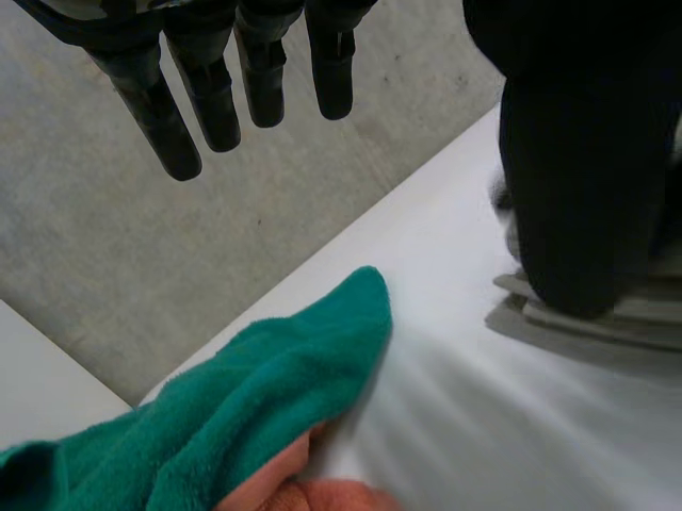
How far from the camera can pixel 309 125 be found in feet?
2.195

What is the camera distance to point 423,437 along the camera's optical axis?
0.256 m

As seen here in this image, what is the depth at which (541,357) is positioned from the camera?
247 mm

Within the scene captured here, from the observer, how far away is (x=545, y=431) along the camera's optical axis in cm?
21.0

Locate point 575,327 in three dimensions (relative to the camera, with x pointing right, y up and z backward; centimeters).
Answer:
(13.9, -4.1, -24.8)

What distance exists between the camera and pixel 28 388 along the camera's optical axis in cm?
54.4

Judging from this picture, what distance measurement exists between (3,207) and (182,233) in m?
0.241

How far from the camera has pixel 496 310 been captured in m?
0.303

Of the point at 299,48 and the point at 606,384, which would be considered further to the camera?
the point at 299,48

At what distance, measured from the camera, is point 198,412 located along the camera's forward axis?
0.855 feet

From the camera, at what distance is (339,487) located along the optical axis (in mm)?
239

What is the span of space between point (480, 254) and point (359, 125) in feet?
1.301

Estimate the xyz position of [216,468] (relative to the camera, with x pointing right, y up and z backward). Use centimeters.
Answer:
(-6.4, -10.7, -21.2)

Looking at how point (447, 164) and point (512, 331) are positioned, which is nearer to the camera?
point (512, 331)

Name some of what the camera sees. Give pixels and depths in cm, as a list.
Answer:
- orange cloth (331,495): 23.5 cm

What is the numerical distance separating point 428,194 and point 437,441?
1.287ft

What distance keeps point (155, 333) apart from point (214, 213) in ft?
0.724

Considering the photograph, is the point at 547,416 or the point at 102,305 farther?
the point at 102,305
